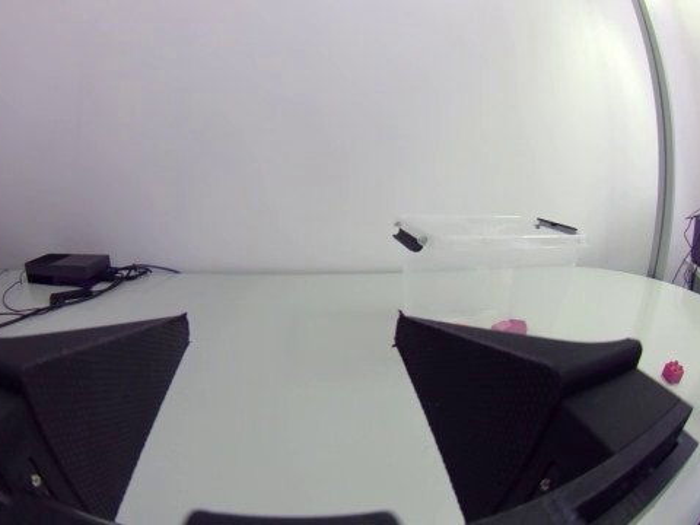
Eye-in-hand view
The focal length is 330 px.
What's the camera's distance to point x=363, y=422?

12.9in

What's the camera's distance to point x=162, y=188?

27.8in

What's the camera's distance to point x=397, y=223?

20.0in

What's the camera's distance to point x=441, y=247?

15.1in

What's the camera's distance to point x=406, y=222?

20.4in

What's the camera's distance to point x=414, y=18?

26.1in

